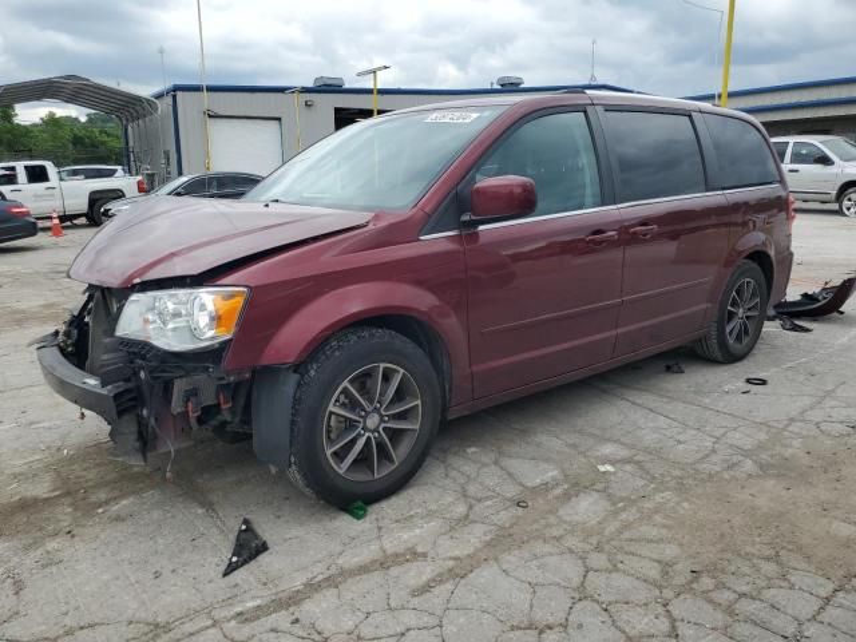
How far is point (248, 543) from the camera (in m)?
2.846
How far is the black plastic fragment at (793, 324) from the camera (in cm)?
650.0
